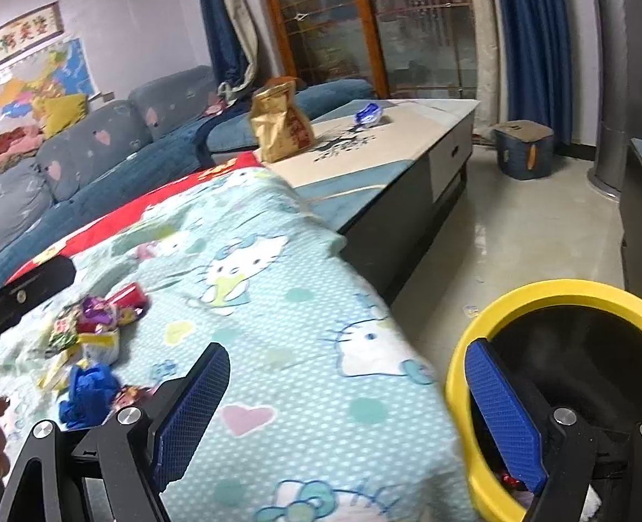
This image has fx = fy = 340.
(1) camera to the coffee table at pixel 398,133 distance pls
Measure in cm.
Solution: 106.9 centimeters.
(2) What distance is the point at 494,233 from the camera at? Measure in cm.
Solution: 119.9 centimeters.
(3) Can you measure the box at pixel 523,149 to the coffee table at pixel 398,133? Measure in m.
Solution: 0.796 meters.
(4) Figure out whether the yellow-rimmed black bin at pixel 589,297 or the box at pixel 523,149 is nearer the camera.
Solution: The yellow-rimmed black bin.
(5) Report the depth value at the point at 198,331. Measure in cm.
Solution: 28.1 centimeters.
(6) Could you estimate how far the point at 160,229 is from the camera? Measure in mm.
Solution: 457 millimeters.
